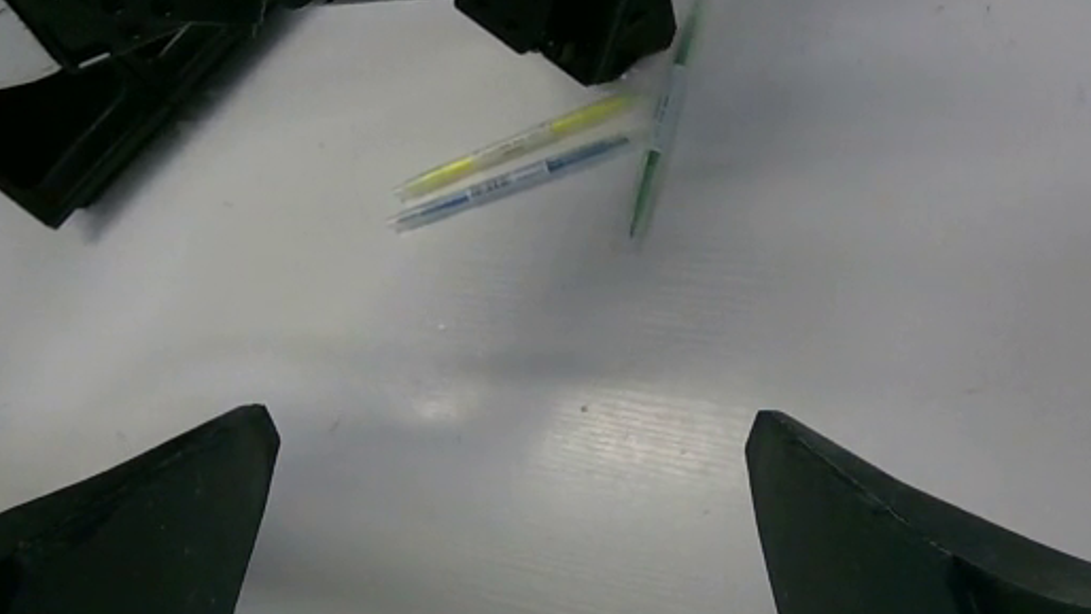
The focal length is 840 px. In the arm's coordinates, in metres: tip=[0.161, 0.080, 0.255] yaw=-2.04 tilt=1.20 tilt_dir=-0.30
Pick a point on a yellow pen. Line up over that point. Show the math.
Yellow pen: at (597, 113)
Going straight down, the gripper lands at: (756, 512)
Gap right in the picture ≈ -0.067 m
Gap up in the picture ≈ 0.208 m
Picture right, in the arm's axes = (cos(yaw), sin(yaw)) = (cos(-2.04), sin(-2.04)) = (-0.452, -0.892)
Picture up, in the arm's axes = (-sin(yaw), cos(yaw)) = (0.892, -0.452)
Move = gap right · picture right + gap up · picture up = -0.067 · (-0.452, -0.892) + 0.208 · (0.892, -0.452) = (0.216, -0.034) m
New position = tip + move = (0.161, 0.080) + (0.216, -0.034) = (0.377, 0.046) m
Distance to move = √(0.216² + (-0.034)²) = 0.219 m
Lined up to begin with (within 0.02 m)? 0.219 ≥ 0.02, so no
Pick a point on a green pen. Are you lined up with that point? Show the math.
Green pen: at (673, 103)
Going straight down, the gripper lands at: (756, 512)
Gap right in the picture ≈ -0.026 m
Gap up in the picture ≈ 0.203 m
Picture right, in the arm's axes = (cos(yaw), sin(yaw)) = (cos(-2.04), sin(-2.04)) = (-0.452, -0.892)
Picture up, in the arm's axes = (-sin(yaw), cos(yaw)) = (0.892, -0.452)
Move = gap right · picture right + gap up · picture up = -0.026 · (-0.452, -0.892) + 0.203 · (0.892, -0.452) = (0.193, -0.069) m
New position = tip + move = (0.161, 0.080) + (0.193, -0.069) = (0.354, 0.011) m
Distance to move = √(0.193² + (-0.069)²) = 0.205 m
Lined up (within 0.02 m)? 0.205 ≥ 0.02, so no
